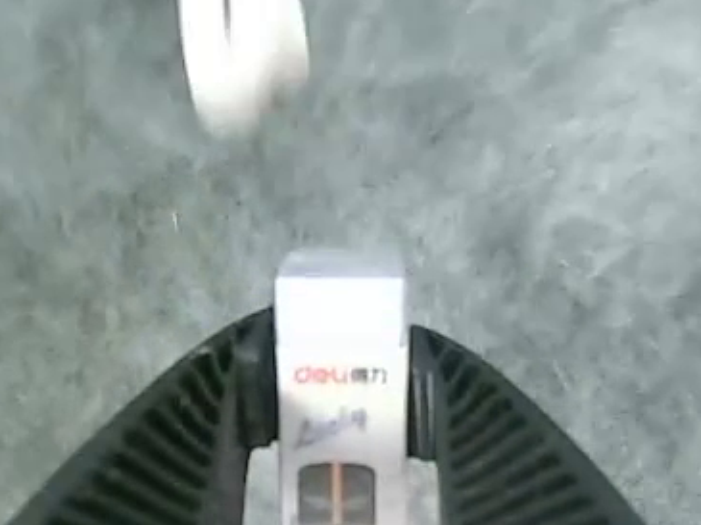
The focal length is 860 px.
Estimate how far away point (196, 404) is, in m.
0.112
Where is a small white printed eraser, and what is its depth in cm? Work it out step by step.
Pixel: (337, 418)
Edge pixels: (279, 458), (406, 458)
Apparent size = 406 − 279 = 127 px
True size ≈ 1.8 cm
Distance = focal length × true size / apparent size = 860 × 1.8 / 127 = 12.2 cm
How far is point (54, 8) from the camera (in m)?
0.194
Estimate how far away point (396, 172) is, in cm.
20.8
